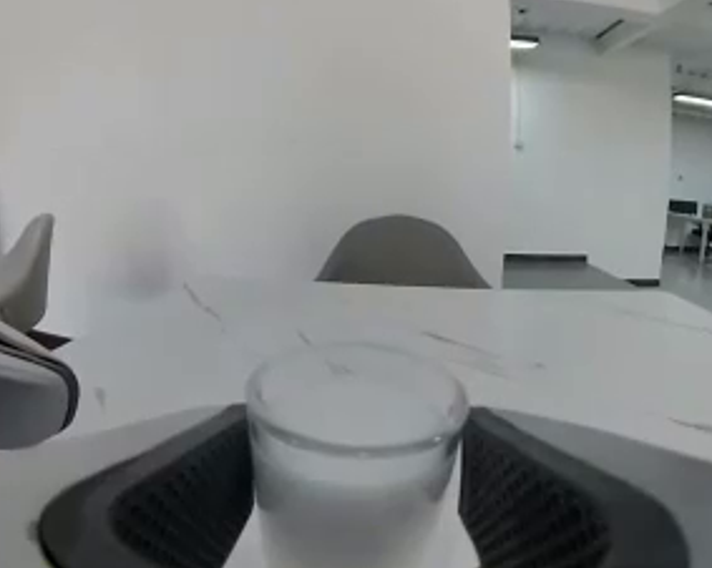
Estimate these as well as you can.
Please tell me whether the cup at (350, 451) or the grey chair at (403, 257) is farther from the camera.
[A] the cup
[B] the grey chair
[B] the grey chair
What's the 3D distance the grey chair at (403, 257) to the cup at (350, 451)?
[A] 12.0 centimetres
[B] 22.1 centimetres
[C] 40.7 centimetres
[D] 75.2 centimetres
[D] 75.2 centimetres
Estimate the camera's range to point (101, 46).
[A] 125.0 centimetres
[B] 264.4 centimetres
[A] 125.0 centimetres
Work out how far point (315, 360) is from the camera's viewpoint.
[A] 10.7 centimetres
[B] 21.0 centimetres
[A] 10.7 centimetres
